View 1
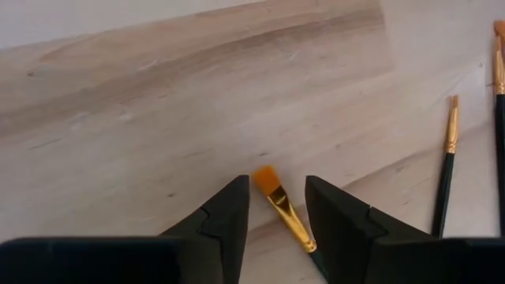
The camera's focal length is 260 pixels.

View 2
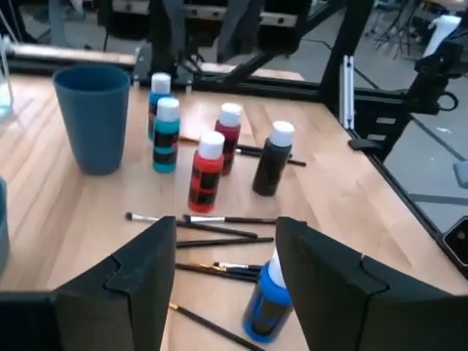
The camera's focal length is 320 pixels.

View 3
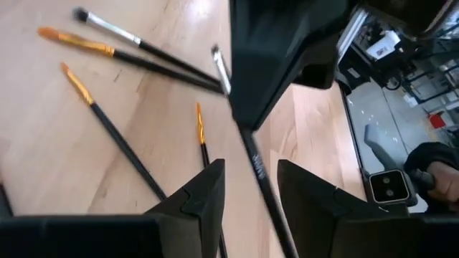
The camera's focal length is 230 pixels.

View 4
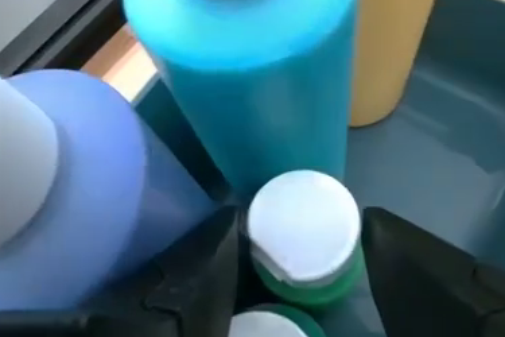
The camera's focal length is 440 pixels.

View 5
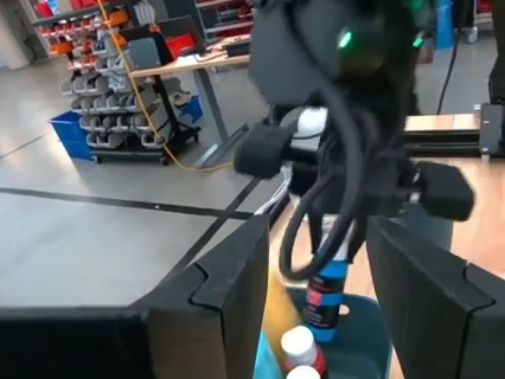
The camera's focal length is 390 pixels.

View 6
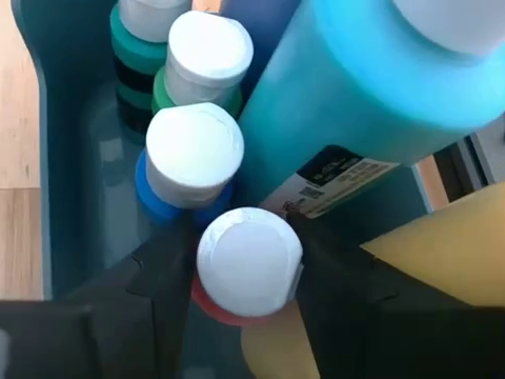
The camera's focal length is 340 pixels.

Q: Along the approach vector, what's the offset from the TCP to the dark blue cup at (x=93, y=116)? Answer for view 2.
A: ~251 millimeters.
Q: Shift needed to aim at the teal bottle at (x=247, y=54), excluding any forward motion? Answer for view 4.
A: 13 millimeters to the left and 45 millimeters up.
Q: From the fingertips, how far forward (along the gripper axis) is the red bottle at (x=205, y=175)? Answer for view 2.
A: ~229 millimeters.
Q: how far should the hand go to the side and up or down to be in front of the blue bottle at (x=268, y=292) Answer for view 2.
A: 40 millimeters to the right and 100 millimeters down.
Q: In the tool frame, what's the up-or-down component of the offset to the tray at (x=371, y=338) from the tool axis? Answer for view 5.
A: 225 millimeters down.
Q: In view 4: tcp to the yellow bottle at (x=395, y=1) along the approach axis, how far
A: ~47 millimeters.
